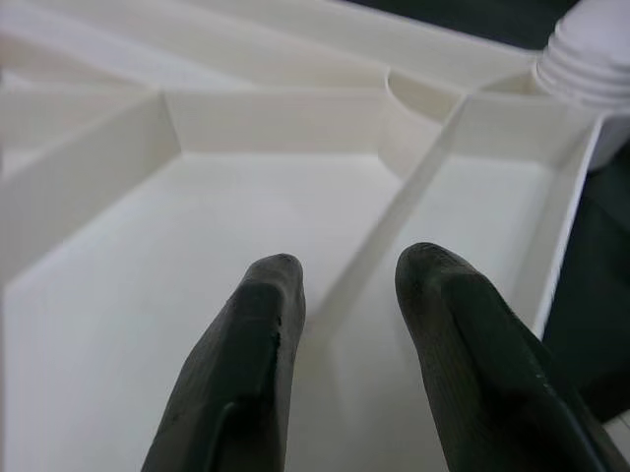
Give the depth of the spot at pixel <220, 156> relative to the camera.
~18.9cm

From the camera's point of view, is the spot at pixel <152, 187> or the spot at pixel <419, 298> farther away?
the spot at pixel <152, 187>

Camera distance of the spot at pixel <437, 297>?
~7.2cm

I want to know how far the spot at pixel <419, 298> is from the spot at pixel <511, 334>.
~2.2cm

